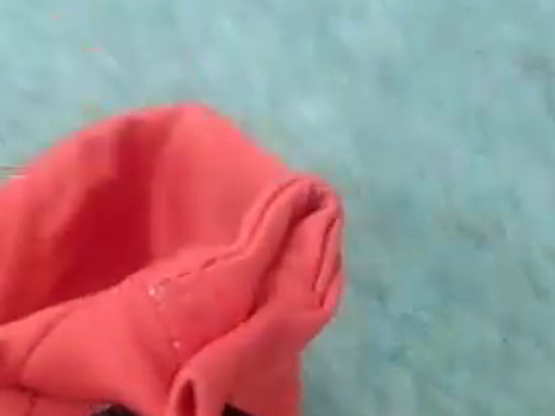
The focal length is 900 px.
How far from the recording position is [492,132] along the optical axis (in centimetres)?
28.9

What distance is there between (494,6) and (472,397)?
0.416 ft

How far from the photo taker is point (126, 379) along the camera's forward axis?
0.129 meters

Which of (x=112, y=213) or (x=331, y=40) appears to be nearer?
(x=112, y=213)

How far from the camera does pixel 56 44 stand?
11.61 inches

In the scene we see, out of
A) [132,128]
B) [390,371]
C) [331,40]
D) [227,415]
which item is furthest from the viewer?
[331,40]

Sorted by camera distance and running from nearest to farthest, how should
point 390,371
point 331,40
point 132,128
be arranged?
1. point 132,128
2. point 390,371
3. point 331,40

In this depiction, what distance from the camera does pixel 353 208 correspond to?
279mm

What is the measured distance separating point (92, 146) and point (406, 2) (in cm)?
15.9

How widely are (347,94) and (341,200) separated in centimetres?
3.5

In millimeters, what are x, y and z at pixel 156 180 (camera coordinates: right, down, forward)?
(-24, -5, 178)

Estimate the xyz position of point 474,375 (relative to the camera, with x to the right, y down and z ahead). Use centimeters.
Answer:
(5.7, 4.9, 26.3)

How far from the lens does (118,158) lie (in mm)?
176

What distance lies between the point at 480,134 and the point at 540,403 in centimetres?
8.4

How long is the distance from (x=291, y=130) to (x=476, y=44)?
66 millimetres

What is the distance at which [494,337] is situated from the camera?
267 mm

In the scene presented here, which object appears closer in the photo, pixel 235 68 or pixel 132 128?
pixel 132 128

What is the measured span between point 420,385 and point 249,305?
0.439 ft

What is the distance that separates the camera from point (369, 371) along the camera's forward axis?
0.861 feet

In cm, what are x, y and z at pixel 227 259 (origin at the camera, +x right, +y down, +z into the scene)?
(-0.8, 0.8, 14.1)

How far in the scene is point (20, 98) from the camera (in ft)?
0.946

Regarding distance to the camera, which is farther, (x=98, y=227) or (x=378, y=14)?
(x=378, y=14)

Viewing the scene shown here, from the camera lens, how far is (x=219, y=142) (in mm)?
167
